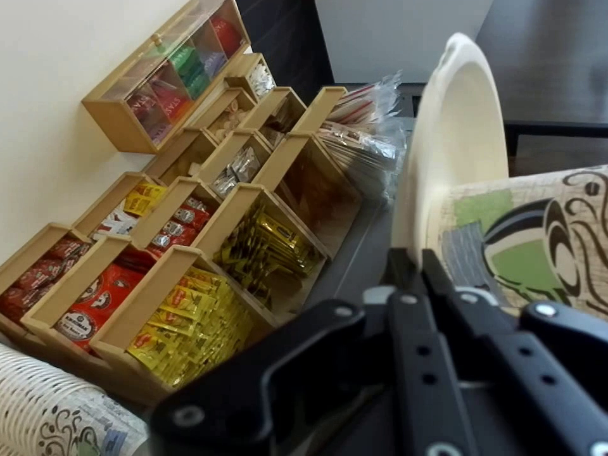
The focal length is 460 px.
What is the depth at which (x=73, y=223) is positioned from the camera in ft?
2.623

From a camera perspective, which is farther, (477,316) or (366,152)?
(366,152)

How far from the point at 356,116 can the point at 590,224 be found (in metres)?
0.771

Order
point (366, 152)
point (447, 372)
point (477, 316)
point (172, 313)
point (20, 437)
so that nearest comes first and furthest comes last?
1. point (447, 372)
2. point (477, 316)
3. point (20, 437)
4. point (172, 313)
5. point (366, 152)

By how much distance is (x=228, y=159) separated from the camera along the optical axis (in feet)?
2.872

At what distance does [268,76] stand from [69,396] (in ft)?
2.776

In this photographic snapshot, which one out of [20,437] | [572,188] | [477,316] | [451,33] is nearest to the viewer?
[477,316]

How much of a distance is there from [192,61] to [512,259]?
808 millimetres

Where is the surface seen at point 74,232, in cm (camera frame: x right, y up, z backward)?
(-35.8, -0.7, -74.4)

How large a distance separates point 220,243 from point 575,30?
0.556 metres

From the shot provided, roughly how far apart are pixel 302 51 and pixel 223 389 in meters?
2.901

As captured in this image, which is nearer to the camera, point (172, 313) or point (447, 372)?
point (447, 372)

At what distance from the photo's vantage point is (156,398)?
59.4cm

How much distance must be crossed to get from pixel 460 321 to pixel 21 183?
766 millimetres

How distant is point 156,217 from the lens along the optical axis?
29.91 inches

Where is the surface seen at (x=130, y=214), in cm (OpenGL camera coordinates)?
(-29.4, 2.3, -80.7)

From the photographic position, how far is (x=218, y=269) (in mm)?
634

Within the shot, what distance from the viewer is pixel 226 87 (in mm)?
1068

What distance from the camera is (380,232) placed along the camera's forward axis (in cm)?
83.2

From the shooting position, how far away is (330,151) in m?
0.892

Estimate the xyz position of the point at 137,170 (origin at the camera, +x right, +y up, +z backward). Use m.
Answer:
(-0.316, 0.109, -0.902)

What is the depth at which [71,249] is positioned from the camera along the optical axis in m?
0.725

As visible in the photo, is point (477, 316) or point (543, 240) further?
point (543, 240)
